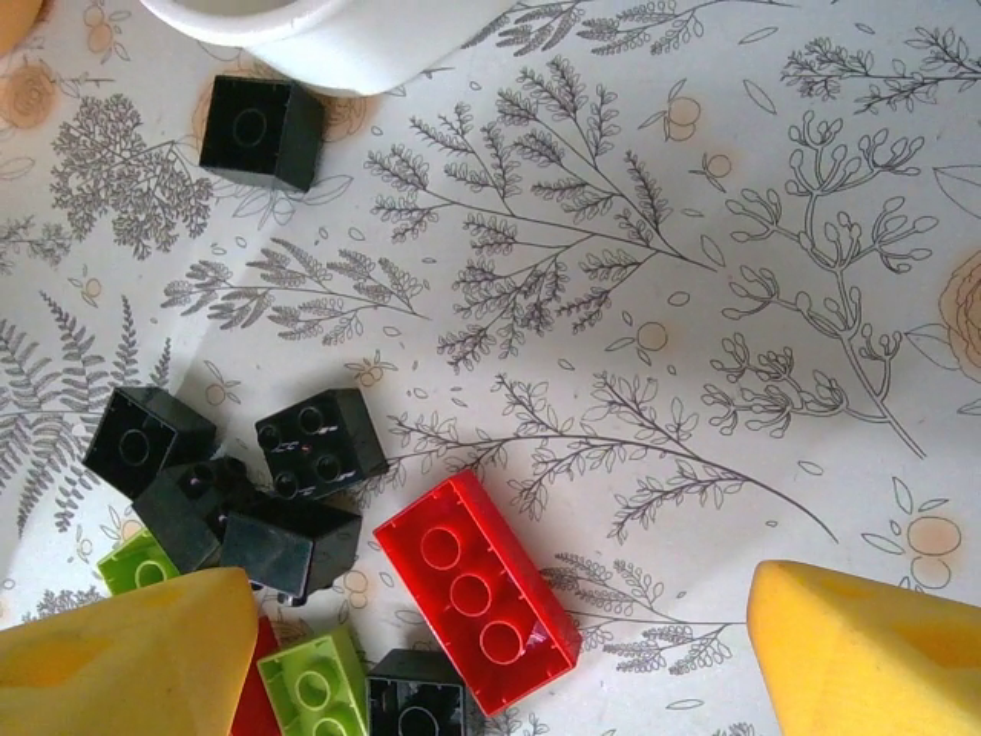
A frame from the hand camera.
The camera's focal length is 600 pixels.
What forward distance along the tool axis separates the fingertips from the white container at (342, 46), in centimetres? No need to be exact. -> Around 12 cm to go.
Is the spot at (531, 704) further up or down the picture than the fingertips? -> In the picture, the spot at (531, 704) appears further down.
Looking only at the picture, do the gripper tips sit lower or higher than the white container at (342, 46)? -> In the picture, the gripper tips appear lower than the white container at (342, 46).
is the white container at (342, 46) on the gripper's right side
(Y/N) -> N.
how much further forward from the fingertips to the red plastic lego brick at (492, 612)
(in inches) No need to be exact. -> Around 2 in forward.
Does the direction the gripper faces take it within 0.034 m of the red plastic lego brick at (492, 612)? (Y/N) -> N.
